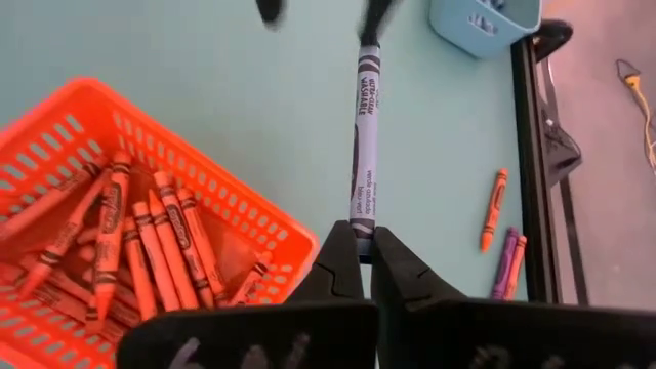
Can you tell how much farther the camera is from the point at [622, 29] than from the blue-grey crayon located at [363, 133]?

2.057 metres.

From the viewpoint of this shot, is the point at [258, 168] under 0.2 metres away?

Nope.

Depth to the point at [590, 81], please.

1.843 metres.

The point at [258, 168] and the blue-grey crayon located at [363, 133]: distance?

0.143 metres.

Distance, the point at [590, 81] to the point at [622, 29]?

0.718 metres.

Which is farther out, the point at [563, 85] or the point at [481, 144]?

The point at [563, 85].

